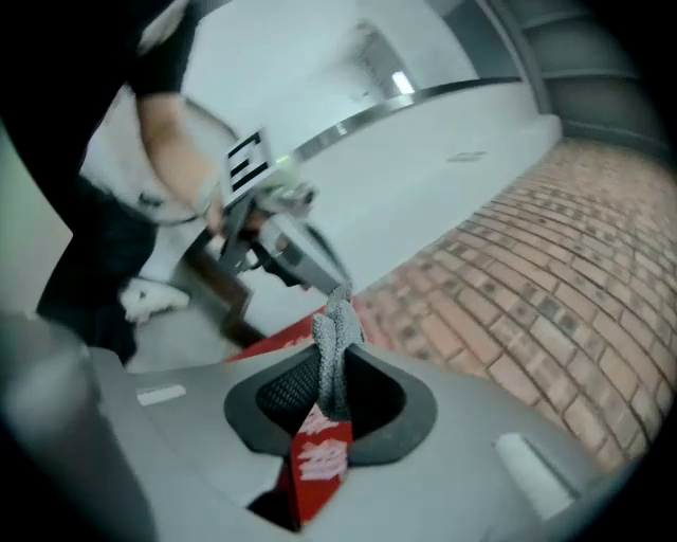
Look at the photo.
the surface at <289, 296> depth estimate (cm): 61.5
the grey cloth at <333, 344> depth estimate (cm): 9.7
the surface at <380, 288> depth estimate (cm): 54.8
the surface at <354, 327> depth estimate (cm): 10.4
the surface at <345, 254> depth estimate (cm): 57.4
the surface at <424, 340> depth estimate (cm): 33.5
